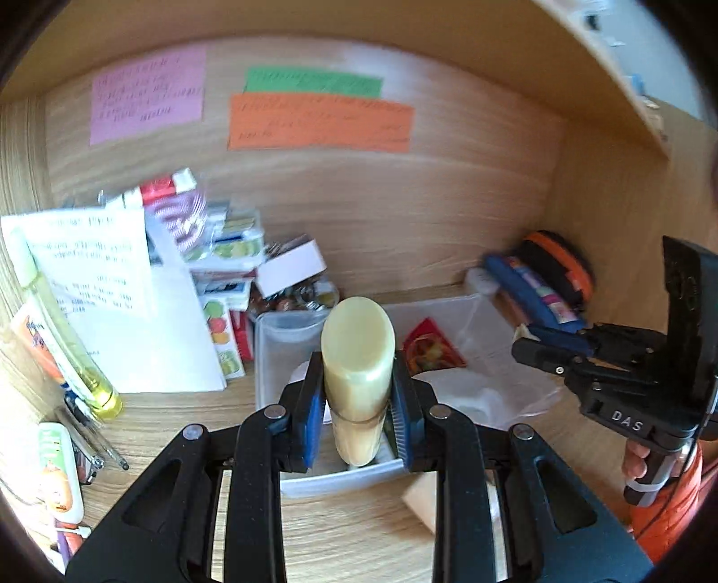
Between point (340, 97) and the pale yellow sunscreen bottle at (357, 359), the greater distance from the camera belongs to point (340, 97).
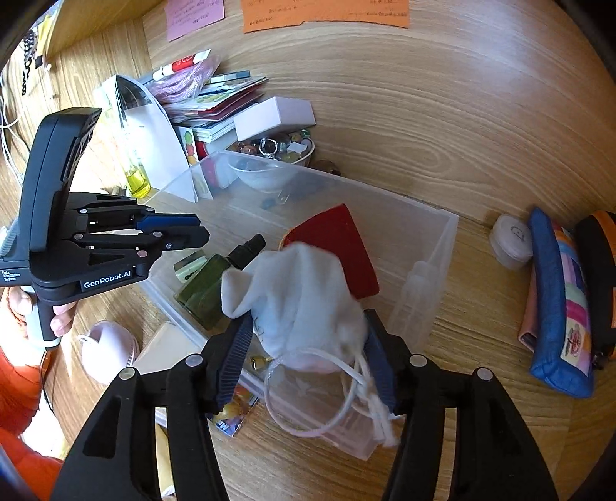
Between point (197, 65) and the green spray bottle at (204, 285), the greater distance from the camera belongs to point (197, 65).
